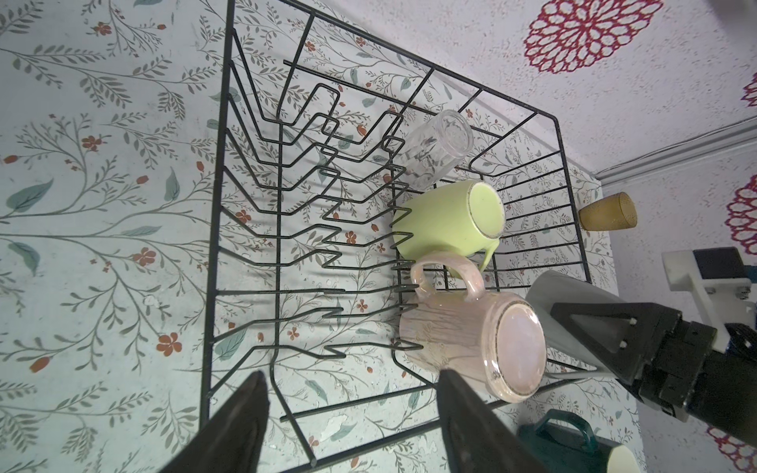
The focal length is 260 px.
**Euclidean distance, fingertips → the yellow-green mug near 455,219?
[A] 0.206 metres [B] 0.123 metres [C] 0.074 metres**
[A]

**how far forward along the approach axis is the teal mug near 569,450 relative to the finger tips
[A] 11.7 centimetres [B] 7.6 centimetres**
[A]

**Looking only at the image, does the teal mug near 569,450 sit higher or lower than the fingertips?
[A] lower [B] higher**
[A]

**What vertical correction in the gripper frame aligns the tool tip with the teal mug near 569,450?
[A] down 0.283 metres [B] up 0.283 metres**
[A]

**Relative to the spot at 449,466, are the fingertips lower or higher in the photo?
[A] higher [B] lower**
[A]

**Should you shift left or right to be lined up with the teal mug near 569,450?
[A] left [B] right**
[B]

